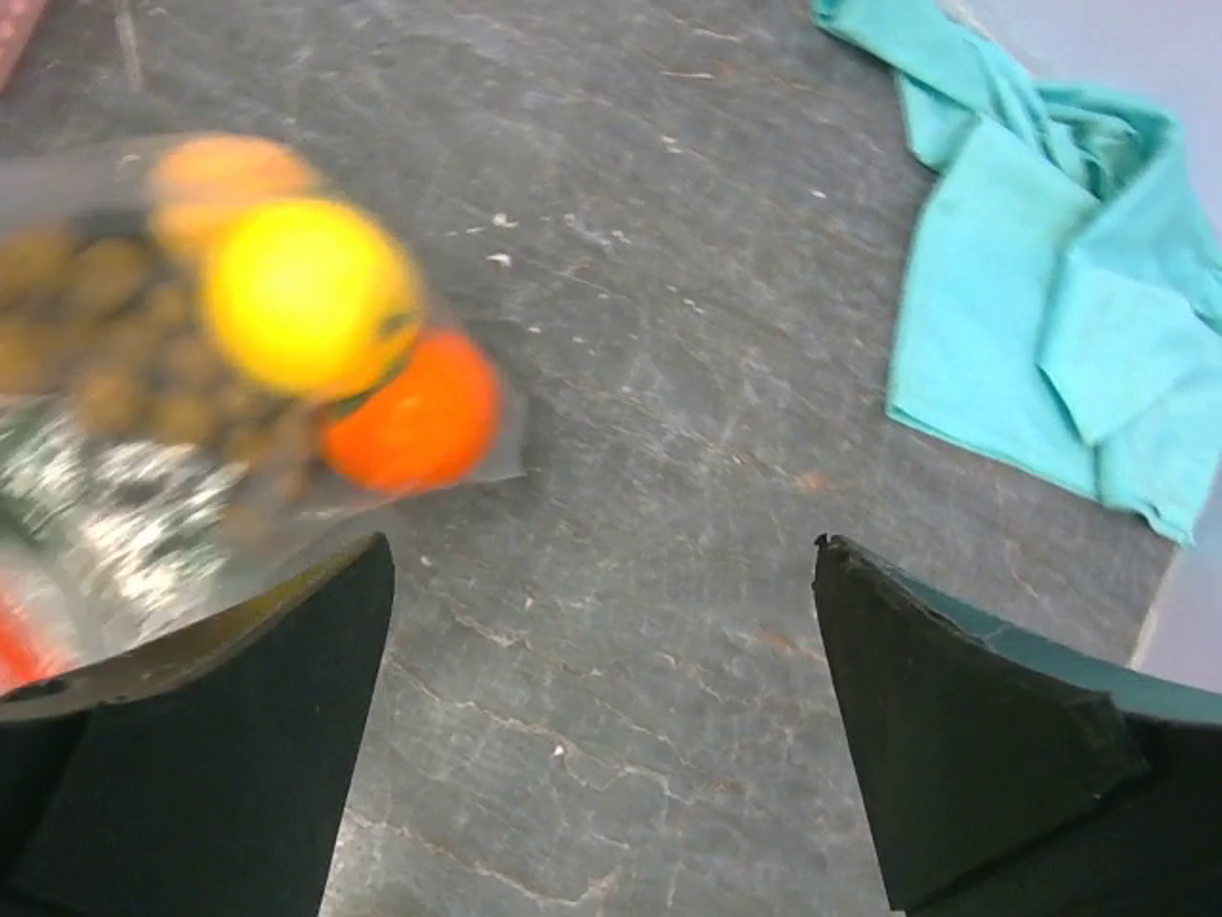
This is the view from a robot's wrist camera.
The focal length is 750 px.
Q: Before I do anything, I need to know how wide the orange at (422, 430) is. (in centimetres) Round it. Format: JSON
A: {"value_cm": 8}
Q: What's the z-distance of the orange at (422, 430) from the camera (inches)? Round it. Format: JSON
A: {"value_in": 12}
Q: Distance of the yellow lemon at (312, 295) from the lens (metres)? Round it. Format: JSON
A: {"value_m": 0.27}
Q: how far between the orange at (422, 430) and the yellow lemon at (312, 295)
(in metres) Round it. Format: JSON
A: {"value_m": 0.07}
